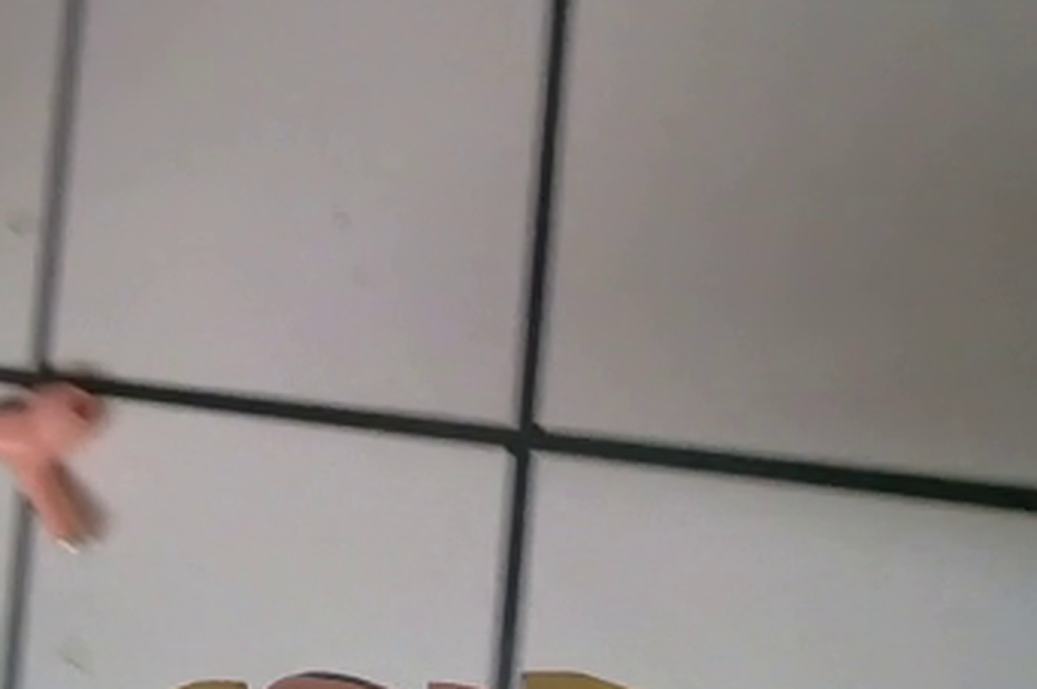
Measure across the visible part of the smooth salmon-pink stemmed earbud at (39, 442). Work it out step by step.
Physical size ≈ 2.6 cm
Edges: (39, 388), (39, 524)
Apparent size = 524 - 388 = 136 px
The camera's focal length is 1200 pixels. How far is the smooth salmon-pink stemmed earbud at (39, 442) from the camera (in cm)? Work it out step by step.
Distance = focal length × physical size / apparent size = 1200 × 2.6 / 136 = 22.9 cm
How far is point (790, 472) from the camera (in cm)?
16.4
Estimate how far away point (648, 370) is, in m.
0.174
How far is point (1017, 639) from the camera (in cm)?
14.9
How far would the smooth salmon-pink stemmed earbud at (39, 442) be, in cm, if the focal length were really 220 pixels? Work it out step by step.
Distance = focal length × physical size / apparent size = 220 × 2.6 / 136 = 4.2 cm
